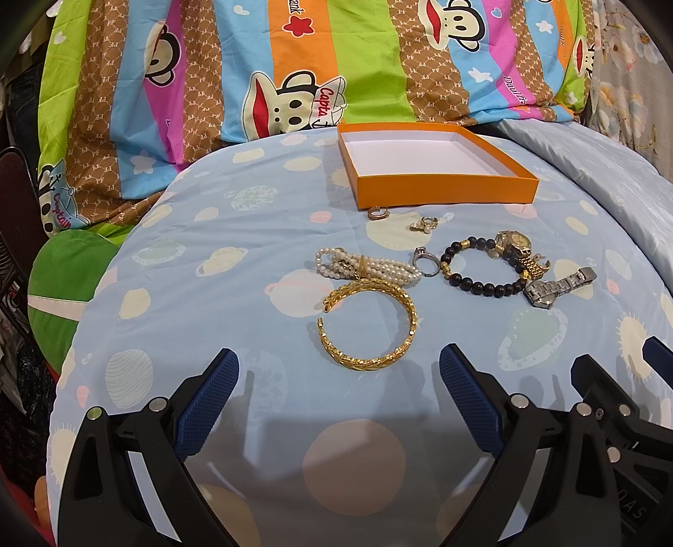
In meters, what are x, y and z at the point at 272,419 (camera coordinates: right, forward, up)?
(-0.032, 0.114, -0.073)

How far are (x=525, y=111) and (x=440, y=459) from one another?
0.724 m

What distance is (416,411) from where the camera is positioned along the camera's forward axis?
0.364 ft

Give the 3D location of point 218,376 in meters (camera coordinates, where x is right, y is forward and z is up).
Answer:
(-0.047, 0.092, -0.041)

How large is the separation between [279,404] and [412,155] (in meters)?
0.331

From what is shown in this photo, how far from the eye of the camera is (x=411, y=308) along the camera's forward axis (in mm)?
148

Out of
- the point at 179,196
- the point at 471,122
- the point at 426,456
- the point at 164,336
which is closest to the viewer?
the point at 426,456

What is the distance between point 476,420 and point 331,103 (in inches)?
21.94

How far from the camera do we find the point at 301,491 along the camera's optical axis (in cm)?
8.7

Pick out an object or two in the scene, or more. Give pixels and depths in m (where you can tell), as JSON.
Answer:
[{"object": "black bead bracelet", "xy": [477, 289]}, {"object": "empty orange box", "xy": [443, 188], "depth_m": 0.215}, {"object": "striped cartoon-monkey cover", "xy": [294, 61], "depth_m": 0.392}, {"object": "green cushion", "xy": [69, 274]}, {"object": "pearl bracelet", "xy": [379, 264]}, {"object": "dark chair", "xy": [10, 201]}]

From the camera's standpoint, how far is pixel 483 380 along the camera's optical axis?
0.078m

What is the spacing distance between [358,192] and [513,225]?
0.151 m

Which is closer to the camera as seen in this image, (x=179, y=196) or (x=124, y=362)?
(x=124, y=362)

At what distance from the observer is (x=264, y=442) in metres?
0.105

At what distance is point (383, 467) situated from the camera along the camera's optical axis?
0.094m

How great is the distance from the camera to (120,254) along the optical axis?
0.722 ft

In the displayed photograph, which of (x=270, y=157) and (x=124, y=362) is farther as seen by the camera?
(x=270, y=157)

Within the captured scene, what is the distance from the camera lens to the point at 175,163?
46.9cm
